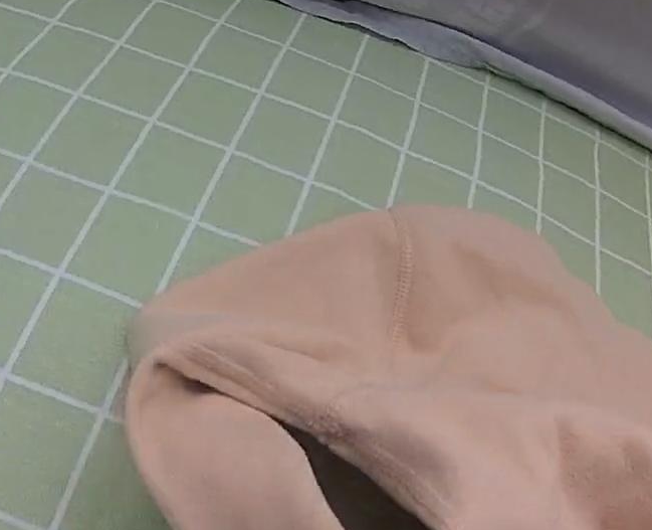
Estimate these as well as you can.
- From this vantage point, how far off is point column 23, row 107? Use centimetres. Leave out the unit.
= 31.5
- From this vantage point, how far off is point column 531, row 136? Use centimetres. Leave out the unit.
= 41.8
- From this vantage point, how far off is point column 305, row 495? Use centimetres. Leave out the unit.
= 16.3
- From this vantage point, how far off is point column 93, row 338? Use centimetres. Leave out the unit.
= 25.9
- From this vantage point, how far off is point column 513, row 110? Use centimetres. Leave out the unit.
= 42.7
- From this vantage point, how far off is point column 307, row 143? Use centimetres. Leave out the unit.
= 35.3
